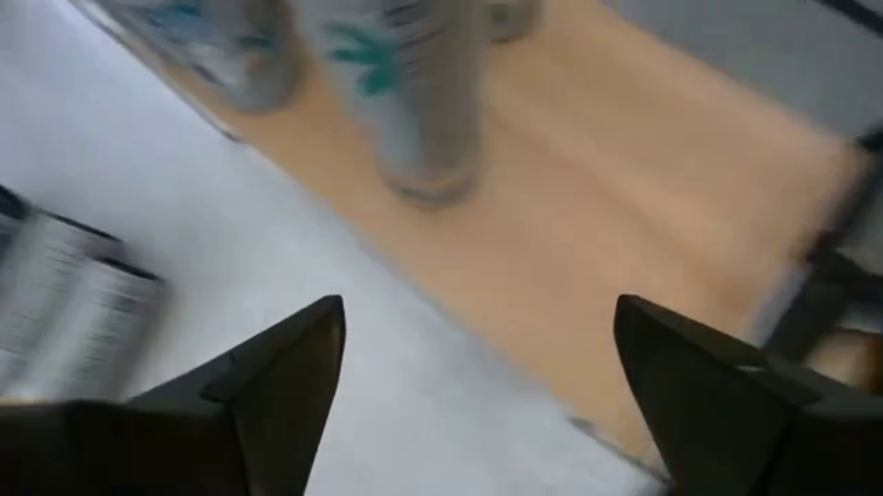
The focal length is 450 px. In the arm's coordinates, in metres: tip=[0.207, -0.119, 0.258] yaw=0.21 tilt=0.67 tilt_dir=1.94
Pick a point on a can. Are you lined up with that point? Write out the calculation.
Can: at (57, 243)
Where the gripper would land if lowered straight down: (494, 364)
Error right in the image: about -0.345 m
Error up in the image: about 0.091 m
Image right, in the arm's axes = (cos(yaw), sin(yaw)) = (cos(0.21), sin(0.21)) = (0.978, 0.208)
Image up, in the arm's axes = (-sin(yaw), cos(yaw)) = (-0.208, 0.978)
Move = error right * image right + error up * image up = -0.345 * (0.978, 0.208) + 0.091 * (-0.208, 0.978) = (-0.356, 0.017) m
Goal = tip + move = (0.207, -0.119) + (-0.356, 0.017) = (-0.149, -0.102) m
Length of the move = sqrt((-0.356)^2 + 0.017^2) = 0.356 m
Lined up (within 0.02 m)? 0.356 >= 0.02, so no
